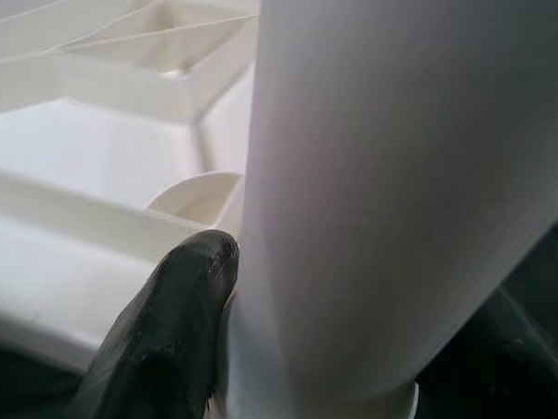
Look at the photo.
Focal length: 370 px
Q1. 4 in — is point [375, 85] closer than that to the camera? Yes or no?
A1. yes

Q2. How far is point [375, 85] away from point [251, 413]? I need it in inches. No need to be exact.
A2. ~2 in

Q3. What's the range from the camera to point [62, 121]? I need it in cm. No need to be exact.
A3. ~23 cm

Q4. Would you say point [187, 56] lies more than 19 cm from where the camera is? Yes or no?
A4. yes

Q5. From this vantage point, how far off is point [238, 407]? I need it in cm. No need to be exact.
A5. ~7 cm

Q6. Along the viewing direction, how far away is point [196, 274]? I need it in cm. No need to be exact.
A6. ~7 cm

